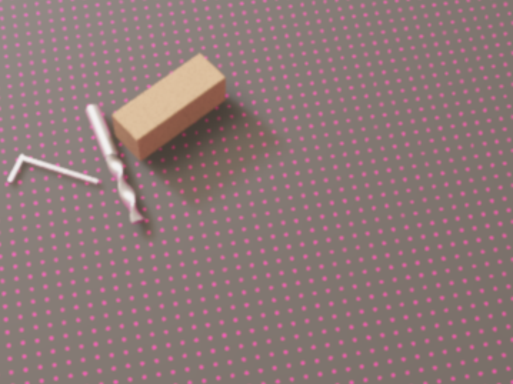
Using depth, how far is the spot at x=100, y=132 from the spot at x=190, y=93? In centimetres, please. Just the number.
8.6

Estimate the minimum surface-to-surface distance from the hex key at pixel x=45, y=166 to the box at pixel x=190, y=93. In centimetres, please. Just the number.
4.0

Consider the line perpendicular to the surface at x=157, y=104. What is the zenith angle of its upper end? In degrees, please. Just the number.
0

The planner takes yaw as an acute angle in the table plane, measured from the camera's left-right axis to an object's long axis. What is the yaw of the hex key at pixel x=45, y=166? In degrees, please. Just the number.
18

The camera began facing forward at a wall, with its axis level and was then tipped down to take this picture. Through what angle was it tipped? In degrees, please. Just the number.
60

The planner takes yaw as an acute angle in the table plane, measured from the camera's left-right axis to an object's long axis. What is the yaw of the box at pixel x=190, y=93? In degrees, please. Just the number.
42

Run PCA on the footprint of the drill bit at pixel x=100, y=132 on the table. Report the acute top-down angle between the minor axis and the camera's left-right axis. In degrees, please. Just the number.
28

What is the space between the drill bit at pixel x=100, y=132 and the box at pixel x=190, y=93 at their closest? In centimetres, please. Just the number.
0.4

